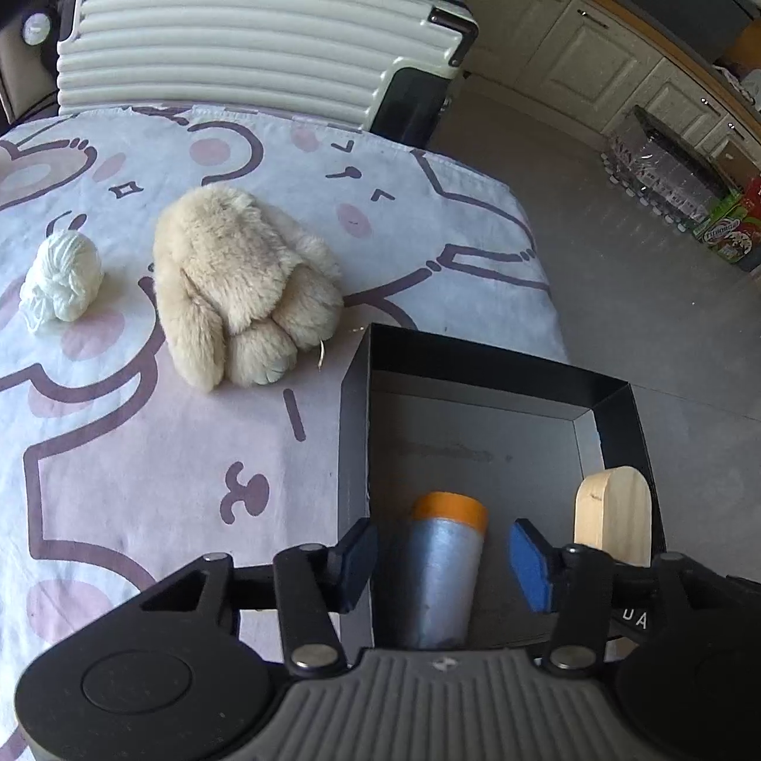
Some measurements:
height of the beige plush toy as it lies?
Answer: The beige plush toy rises 7.1 cm from the table.
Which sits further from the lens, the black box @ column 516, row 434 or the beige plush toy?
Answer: Of the beige plush toy and the black box @ column 516, row 434, the one farther from the camera is the black box.
